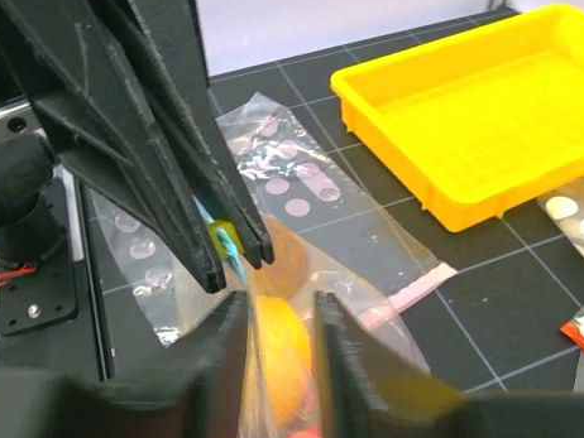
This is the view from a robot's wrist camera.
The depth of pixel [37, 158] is 41.2 centimetres.
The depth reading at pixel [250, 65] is 76.1 centimetres.
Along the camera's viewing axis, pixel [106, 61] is 12.0 centimetres out.
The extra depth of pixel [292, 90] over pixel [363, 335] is 57.0 centimetres.
